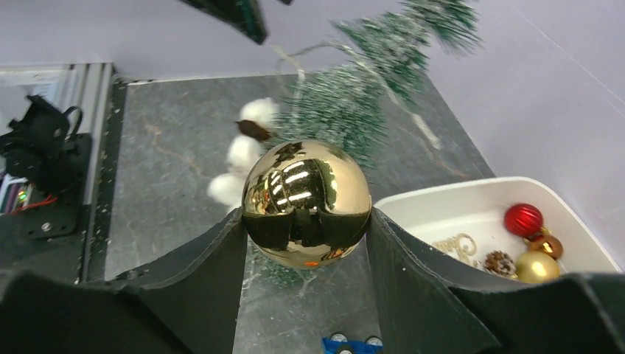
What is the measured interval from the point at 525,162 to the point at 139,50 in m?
0.81

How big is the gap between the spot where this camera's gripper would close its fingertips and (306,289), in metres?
0.35

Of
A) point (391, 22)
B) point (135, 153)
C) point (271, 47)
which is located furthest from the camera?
point (271, 47)

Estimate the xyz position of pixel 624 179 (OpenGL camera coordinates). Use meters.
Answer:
(0.437, -0.002, -0.441)

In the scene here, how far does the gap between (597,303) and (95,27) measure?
2.661 ft

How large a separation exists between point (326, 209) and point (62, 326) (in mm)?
90

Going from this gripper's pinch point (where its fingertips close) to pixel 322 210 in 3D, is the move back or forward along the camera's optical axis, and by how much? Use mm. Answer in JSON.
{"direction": "back", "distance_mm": 28}

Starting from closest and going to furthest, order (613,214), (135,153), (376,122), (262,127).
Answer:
(376,122) < (262,127) < (613,214) < (135,153)

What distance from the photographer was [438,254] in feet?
0.30

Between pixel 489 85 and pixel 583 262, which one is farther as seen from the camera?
pixel 489 85

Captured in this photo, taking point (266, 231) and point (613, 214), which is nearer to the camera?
point (266, 231)

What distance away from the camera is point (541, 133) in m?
0.54

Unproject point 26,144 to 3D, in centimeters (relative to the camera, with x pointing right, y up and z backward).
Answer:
(-35.9, 4.3, -39.7)

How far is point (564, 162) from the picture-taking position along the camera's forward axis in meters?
0.51

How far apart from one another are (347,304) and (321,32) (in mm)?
603

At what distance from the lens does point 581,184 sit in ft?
1.62

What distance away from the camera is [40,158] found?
0.42 metres

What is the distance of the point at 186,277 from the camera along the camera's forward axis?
0.235 ft

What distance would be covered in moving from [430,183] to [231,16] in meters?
0.48

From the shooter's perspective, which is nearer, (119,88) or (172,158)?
(172,158)

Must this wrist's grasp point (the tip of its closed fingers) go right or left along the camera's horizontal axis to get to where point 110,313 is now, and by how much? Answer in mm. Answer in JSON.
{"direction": "left", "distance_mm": 30}

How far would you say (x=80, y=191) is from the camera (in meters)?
0.50

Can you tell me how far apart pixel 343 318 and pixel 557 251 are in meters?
0.36

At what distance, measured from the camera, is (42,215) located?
18.32 inches

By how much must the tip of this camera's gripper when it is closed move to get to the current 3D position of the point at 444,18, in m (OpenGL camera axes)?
(0.086, 0.118, -0.051)

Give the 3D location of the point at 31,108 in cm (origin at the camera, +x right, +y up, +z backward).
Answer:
(-36.1, 9.0, -40.7)

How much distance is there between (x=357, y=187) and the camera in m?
0.13
